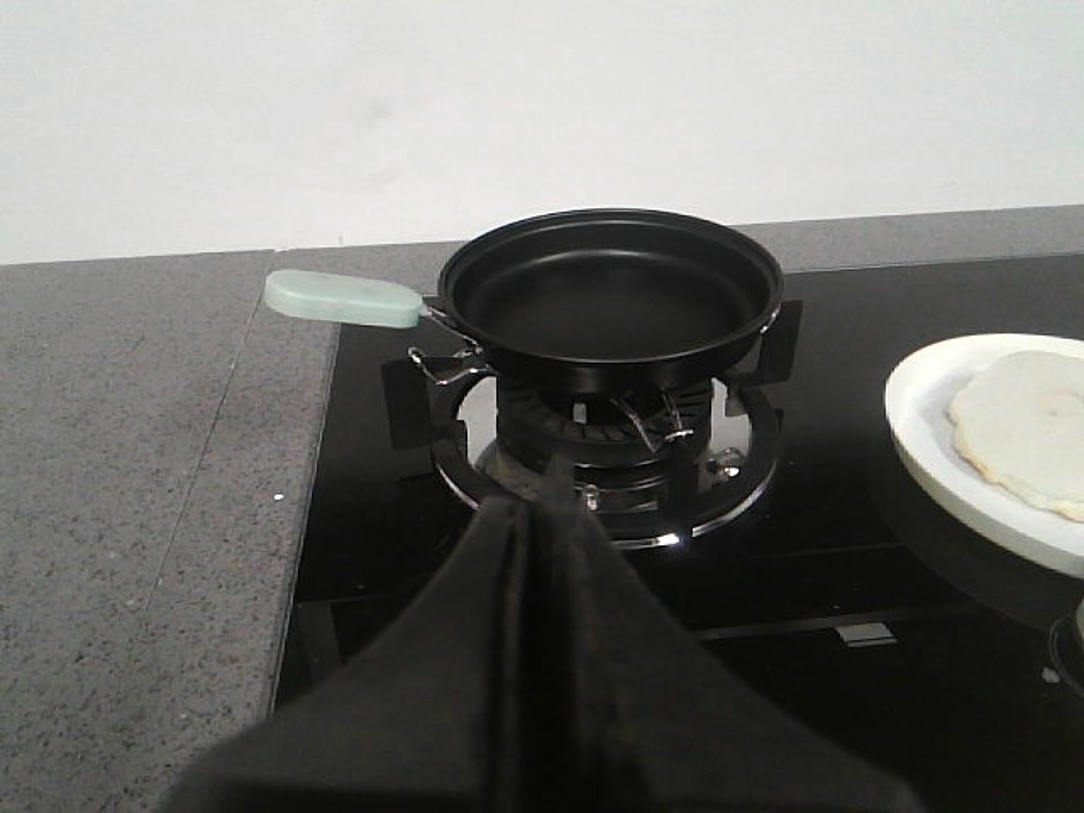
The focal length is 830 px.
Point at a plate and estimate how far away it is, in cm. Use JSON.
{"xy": [920, 388], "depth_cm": 44.4}
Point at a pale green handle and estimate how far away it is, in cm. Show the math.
Location: (307, 295)
Edge pixels: (264, 289), (422, 309)
Span in pixels = √((422 − 264)² + (309 − 289)²) = 159 px
True span ≈ 6.4 cm
Distance = focal length × true span ÷ span in pixels = 830 × 6.4 ÷ 159 = 33.4 cm
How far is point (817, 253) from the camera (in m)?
0.639
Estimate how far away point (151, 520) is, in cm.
39.3
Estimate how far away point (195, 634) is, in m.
0.337
